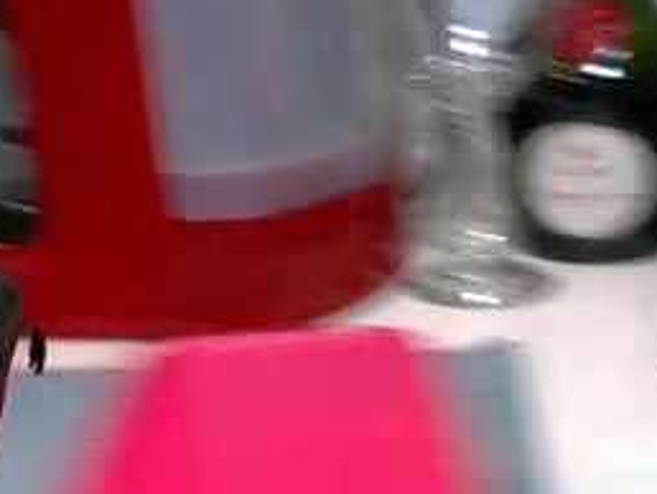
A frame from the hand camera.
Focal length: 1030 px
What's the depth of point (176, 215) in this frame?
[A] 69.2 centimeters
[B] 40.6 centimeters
B
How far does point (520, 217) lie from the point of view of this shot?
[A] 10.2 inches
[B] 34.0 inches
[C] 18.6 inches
C
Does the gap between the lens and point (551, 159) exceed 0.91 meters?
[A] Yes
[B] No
B
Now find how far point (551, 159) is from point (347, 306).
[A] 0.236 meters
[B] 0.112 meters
B
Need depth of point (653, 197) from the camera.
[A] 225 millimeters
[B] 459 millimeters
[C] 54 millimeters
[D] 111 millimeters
B
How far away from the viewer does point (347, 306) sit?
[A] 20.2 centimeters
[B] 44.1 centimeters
B
